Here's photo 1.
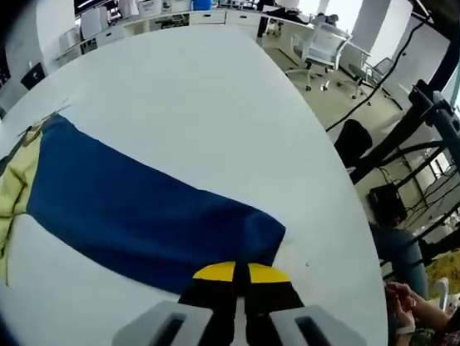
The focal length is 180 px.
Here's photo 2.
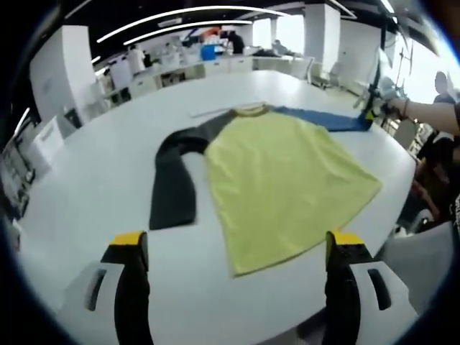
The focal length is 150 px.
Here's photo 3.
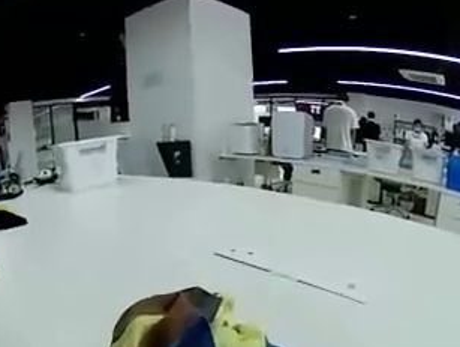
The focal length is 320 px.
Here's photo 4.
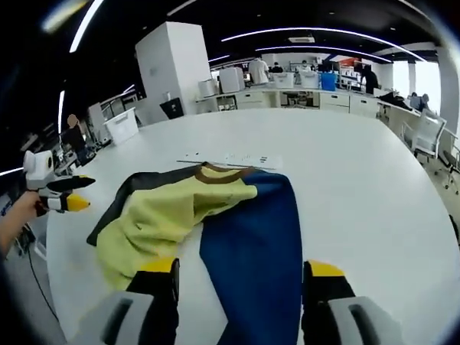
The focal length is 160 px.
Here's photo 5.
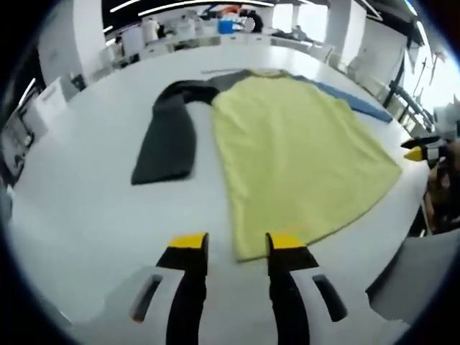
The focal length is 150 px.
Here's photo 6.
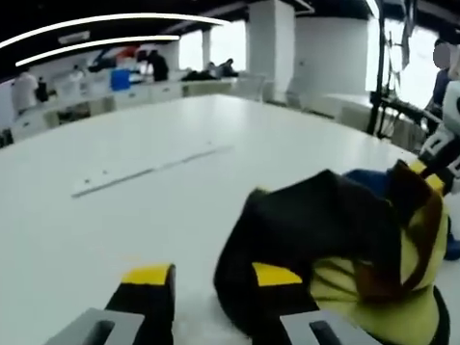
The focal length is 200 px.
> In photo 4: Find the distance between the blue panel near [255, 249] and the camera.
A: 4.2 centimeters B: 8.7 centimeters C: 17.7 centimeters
C
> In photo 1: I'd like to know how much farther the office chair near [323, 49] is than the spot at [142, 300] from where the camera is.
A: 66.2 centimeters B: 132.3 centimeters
B
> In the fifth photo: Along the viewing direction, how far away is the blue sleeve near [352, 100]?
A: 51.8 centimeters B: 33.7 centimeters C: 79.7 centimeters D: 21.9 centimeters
B
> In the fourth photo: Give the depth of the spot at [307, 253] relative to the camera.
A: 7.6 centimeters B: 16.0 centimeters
B
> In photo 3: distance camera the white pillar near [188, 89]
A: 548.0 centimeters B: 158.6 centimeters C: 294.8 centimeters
C
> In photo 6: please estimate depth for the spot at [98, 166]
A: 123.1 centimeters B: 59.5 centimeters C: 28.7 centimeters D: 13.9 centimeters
C
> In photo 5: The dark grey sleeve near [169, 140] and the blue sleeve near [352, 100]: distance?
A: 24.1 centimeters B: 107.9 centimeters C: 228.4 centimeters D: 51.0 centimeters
D
